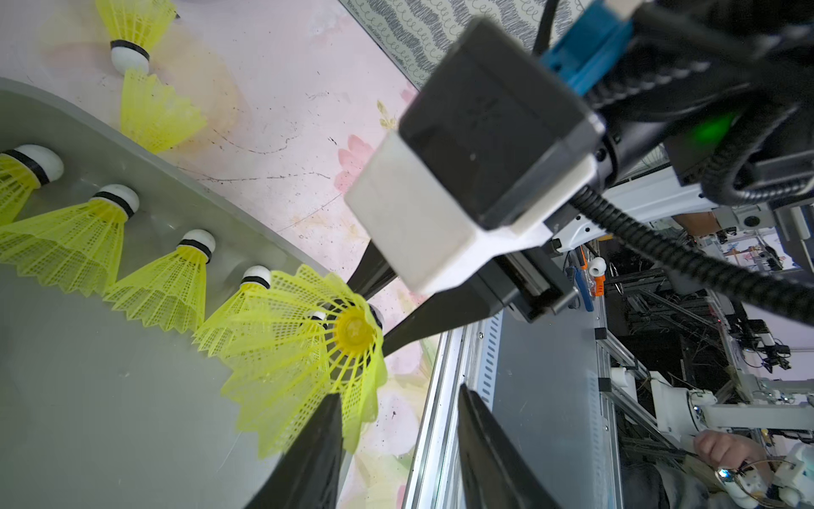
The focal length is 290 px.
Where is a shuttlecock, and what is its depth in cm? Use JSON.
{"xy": [174, 281], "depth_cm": 20.7}
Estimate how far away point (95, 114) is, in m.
0.25
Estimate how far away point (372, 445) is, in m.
0.33
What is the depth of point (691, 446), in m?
0.78
